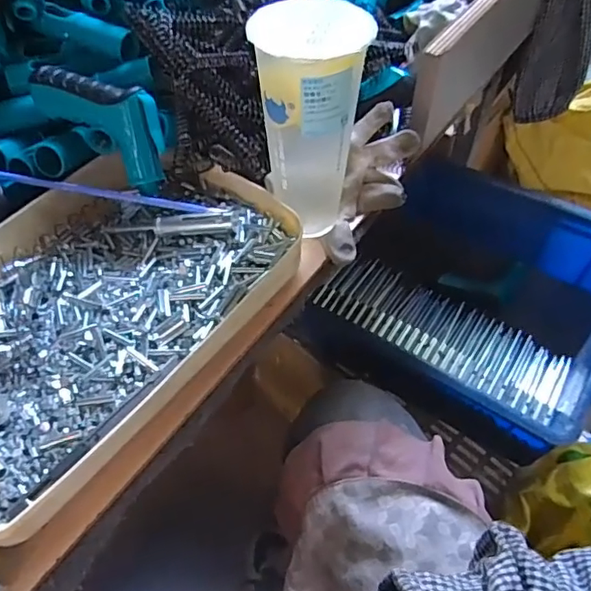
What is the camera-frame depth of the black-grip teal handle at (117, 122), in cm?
47.0
